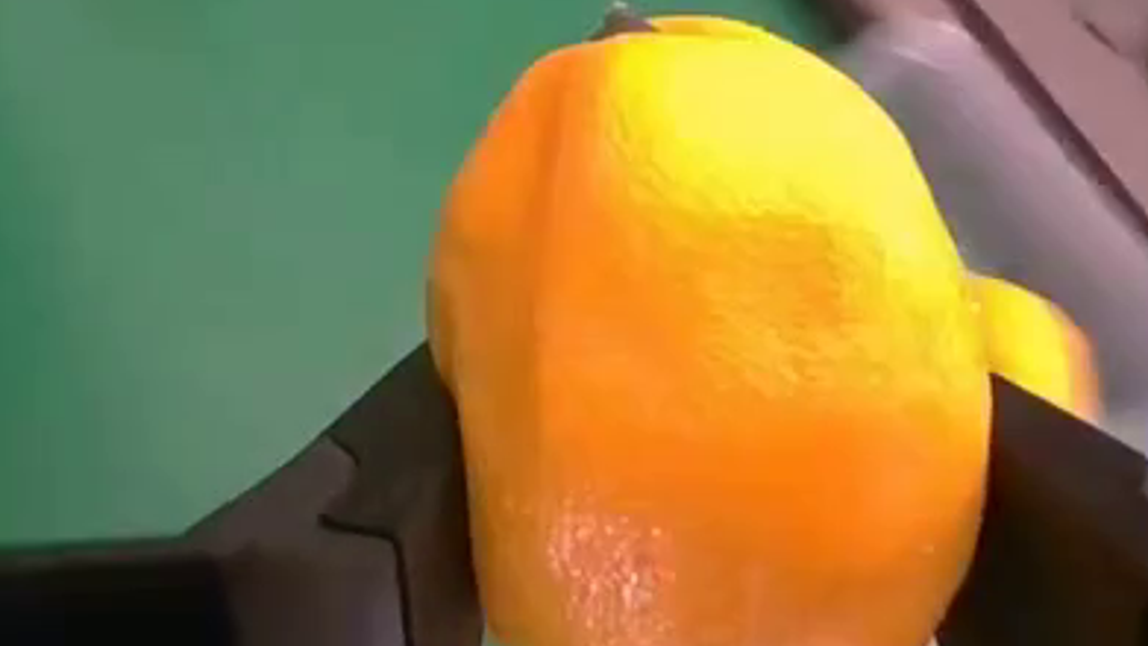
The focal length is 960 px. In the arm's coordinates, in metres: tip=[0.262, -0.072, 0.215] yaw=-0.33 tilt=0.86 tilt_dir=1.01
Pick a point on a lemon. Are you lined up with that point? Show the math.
Lemon: pixel (703, 359)
Where the gripper would land if lowered straight down: (725, 364)
Error right in the picture ≈ -0.014 m
Error up in the picture ≈ -0.010 m
Picture right, in the arm's axes = (cos(yaw), sin(yaw)) = (cos(-0.33), sin(-0.33)) = (0.946, -0.324)
Picture up, in the arm's axes = (-sin(yaw), cos(yaw)) = (0.324, 0.946)
Move = error right × picture right + error up × picture up = -0.014 × (0.946, -0.324) + (-0.010) × (0.324, 0.946) = (-0.016, -0.005) m
Goal = tip + move = (0.262, -0.072) + (-0.016, -0.005) = (0.246, -0.077) m
Distance to move = √((-0.016)² + (-0.005)²) = 0.017 m
Lined up (within 0.02 m)? 0.017 < 0.02, so yes
